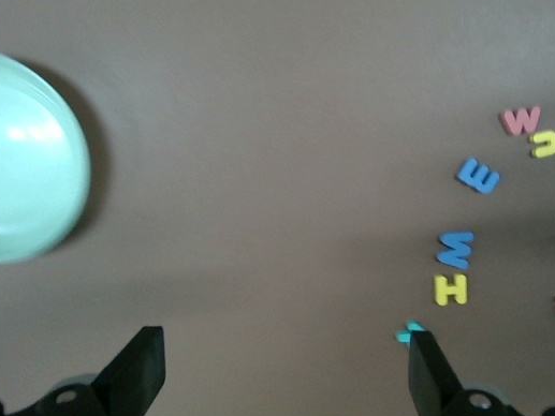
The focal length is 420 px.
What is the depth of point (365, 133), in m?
0.413
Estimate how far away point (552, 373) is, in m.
0.454
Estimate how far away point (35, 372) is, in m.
0.449
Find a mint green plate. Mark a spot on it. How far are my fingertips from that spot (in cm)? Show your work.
Where the fingertips would meet: pixel (287, 350), depth ≈ 16.4 cm
Mint green plate: pixel (27, 151), depth ≈ 40.8 cm
Forward = object depth - fingertip depth = 40.8 - 16.4 = 24.4 cm
Right of the fingertips ≈ -27.3 cm
Down from the fingertips ≈ -10.3 cm
Distance = √(forward² + right² + down²) = √(24.4² + (-27.3)² + (-10.3)²) = 38.0 cm
